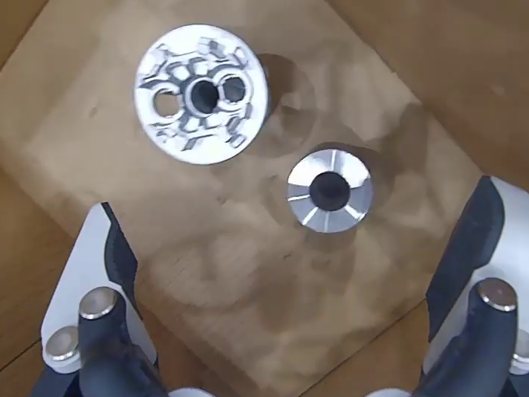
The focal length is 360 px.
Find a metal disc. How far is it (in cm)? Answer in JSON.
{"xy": [328, 186], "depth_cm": 16.7}
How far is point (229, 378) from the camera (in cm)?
24.5
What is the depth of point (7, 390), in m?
0.15
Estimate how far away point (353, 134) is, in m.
0.21
